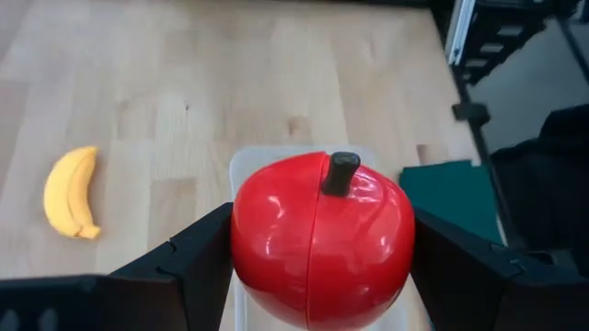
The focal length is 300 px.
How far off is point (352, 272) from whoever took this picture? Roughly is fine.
0.07 metres

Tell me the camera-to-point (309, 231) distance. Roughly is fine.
0.08 metres

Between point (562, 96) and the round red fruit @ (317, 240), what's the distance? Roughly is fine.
2.27 metres

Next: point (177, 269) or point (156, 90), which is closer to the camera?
point (177, 269)

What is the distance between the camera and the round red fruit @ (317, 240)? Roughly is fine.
0.08 metres

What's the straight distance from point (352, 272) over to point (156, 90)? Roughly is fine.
0.37 metres

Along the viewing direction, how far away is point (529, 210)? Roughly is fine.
0.64 metres

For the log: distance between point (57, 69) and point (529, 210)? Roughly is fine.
0.87 metres

